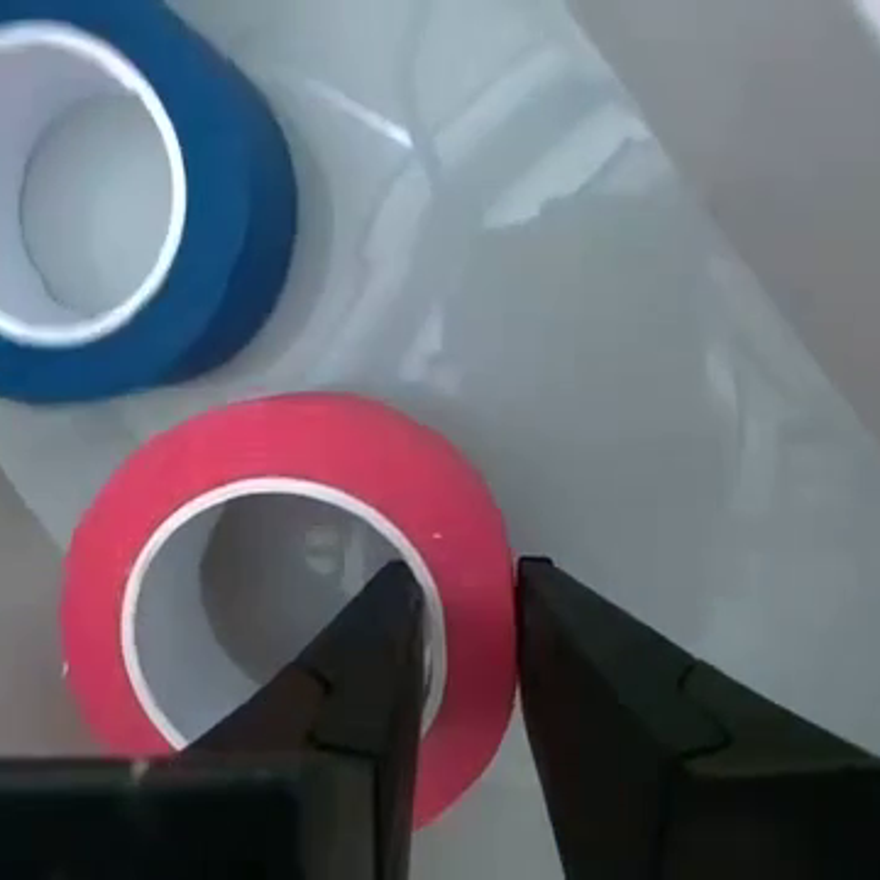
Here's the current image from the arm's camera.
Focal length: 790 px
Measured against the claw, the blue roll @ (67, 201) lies left.
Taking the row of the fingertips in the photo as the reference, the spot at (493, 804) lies below it.
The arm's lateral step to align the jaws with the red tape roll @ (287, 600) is 3 centimeters to the left.
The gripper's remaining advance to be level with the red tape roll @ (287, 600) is 2 centimeters.
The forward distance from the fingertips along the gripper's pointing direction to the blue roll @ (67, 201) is 4 centimeters.
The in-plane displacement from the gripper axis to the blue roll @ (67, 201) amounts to 6 centimeters to the left and 5 centimeters up.
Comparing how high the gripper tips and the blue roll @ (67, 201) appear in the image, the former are lower.
